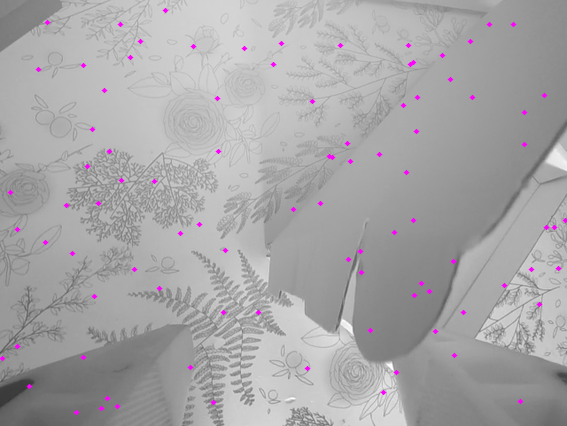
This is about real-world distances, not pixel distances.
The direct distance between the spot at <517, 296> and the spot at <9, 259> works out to 13.5 in.
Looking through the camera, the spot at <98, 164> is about 8.1 in away.
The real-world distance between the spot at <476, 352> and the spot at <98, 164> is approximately 8.3 in.
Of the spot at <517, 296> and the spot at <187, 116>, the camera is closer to the spot at <187, 116>.
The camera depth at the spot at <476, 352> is 2.8 in.
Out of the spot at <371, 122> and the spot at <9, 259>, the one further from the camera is the spot at <371, 122>.
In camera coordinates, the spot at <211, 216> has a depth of 8.6 in.
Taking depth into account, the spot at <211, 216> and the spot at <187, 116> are 2.6 in apart.
